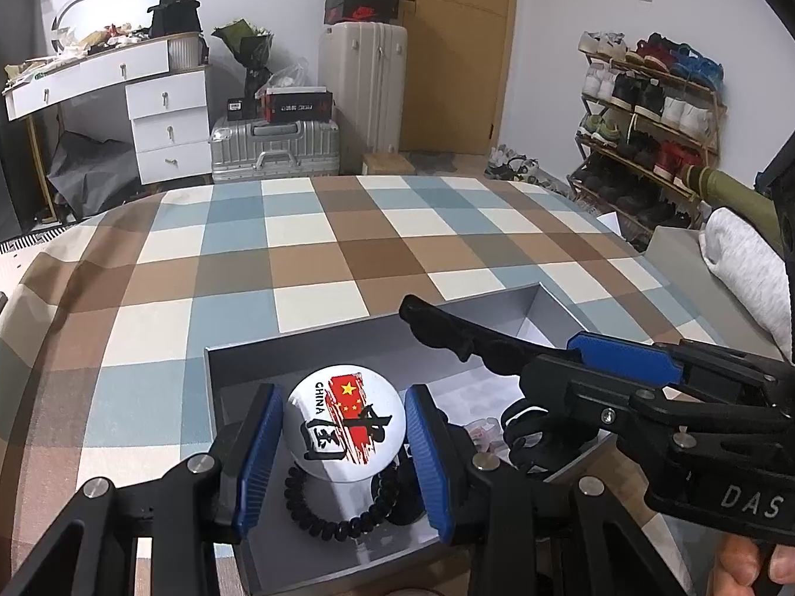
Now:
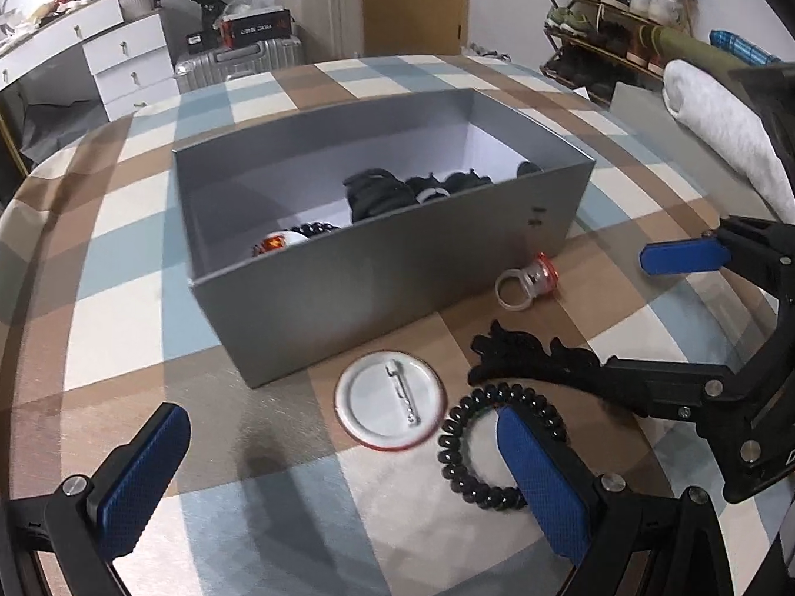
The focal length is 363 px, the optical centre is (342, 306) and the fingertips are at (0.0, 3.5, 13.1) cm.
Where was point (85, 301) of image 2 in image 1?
[91, 452]
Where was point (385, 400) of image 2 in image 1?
out of view
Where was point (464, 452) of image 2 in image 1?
out of view
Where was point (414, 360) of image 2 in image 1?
out of view
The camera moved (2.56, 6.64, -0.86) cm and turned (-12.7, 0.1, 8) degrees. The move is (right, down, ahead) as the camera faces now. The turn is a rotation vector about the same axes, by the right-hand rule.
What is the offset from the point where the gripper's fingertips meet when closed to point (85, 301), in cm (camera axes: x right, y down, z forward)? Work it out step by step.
Match in image 1: (91, 452)
Lens distortion: too large to triangulate
Estimated depth ≈ 17.7 cm
Right of the camera ≈ -15.4 cm
Down from the camera ≈ -0.3 cm
Offset = (right, down, depth) - fingertips = (-15.4, -0.3, 17.7) - (0.0, 3.5, 13.1) = (-15.4, -3.8, 4.6) cm
Between the fingers? no
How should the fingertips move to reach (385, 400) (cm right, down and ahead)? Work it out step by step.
Match in image 1: out of view, so can't triangulate
Estimated depth ≈ 13.4 cm
Right of the camera = (x - centre x) · depth / focal length = (385 - 342) · 13.4 / 363 = 1.6 cm
Down from the camera = (y - centre y) · depth / focal length = (400 - 306) · 13.4 / 363 = 3.5 cm
Offset = (right, down, depth) - fingertips = (1.6, 3.5, 13.4) - (0.0, 3.5, 13.1) = (1.6, 0.0, 0.3) cm
Between the fingers? yes
